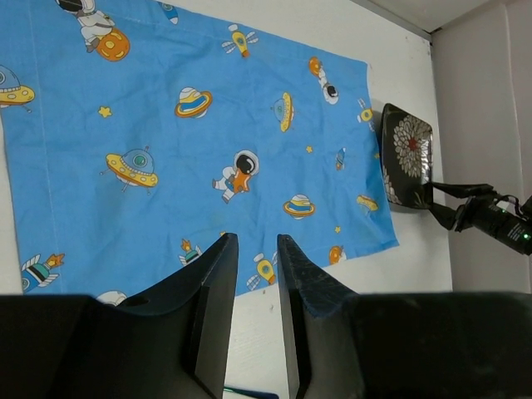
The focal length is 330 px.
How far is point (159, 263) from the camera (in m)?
0.356
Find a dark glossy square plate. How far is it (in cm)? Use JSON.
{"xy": [405, 139], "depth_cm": 67.3}
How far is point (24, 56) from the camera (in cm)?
29.2
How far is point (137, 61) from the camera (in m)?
0.352
